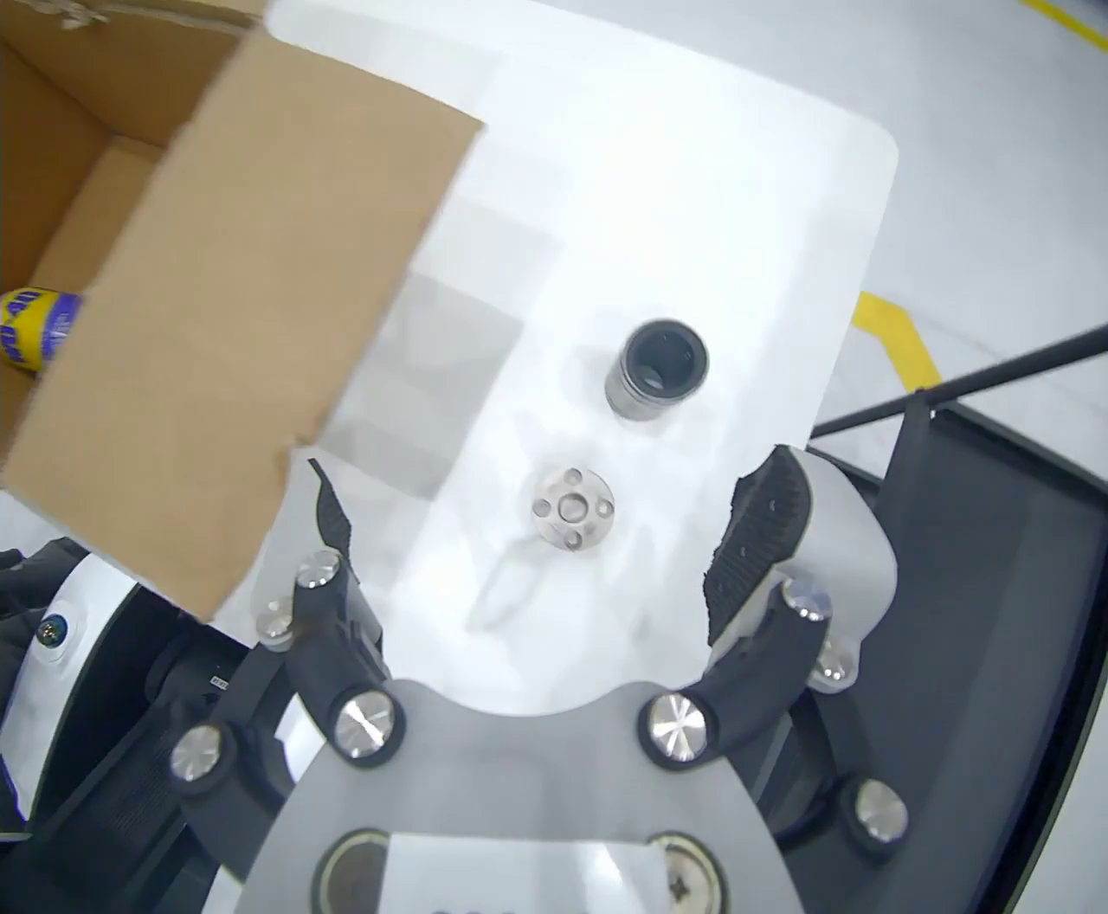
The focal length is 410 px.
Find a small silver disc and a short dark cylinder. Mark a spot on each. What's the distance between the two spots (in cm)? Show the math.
Small silver disc: at (575, 509), depth ≈ 28.1 cm
Short dark cylinder: at (656, 370), depth ≈ 26.2 cm
Difference across the image ≈ 10.4 cm
Depth difference = 28.1 - 26.2 = 1.9 cm
Distance = √(difference across the image² + depth difference²) = √(10.4² + 1.9²) = 10.6 cm
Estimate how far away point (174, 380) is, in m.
0.15
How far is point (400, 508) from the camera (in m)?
0.30
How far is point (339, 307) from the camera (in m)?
0.16
